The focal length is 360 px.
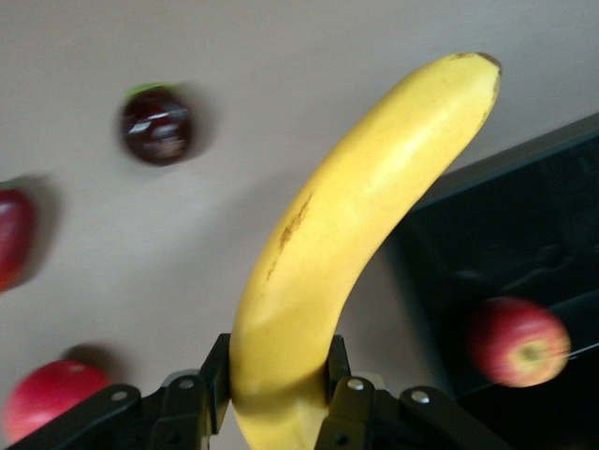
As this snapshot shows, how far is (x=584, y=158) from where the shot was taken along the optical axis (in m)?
0.330

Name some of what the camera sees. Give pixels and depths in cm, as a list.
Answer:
- banana (366, 234): 12.2 cm
- box (533, 217): 34.0 cm
- apple (518, 340): 28.9 cm

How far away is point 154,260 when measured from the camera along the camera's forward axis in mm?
341

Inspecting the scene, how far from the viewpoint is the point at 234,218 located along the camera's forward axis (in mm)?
335

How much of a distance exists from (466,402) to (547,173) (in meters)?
0.242

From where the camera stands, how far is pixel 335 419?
0.093 m

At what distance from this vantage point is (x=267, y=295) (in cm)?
12.4

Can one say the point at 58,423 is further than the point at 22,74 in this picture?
No

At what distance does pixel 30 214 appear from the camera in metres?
0.304

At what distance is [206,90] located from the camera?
1.028 ft

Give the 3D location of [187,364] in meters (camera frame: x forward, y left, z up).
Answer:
(0.363, 0.116, -0.136)

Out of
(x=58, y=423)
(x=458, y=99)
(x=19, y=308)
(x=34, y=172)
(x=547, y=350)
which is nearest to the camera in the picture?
(x=58, y=423)

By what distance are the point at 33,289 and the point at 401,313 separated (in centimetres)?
35.6

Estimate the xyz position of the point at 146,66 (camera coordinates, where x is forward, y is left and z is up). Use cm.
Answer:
(30.9, 13.4, 14.0)

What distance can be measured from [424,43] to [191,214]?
10.00 inches

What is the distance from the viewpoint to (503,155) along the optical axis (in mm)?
329

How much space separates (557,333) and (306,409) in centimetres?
25.9

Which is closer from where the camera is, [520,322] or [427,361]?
[520,322]
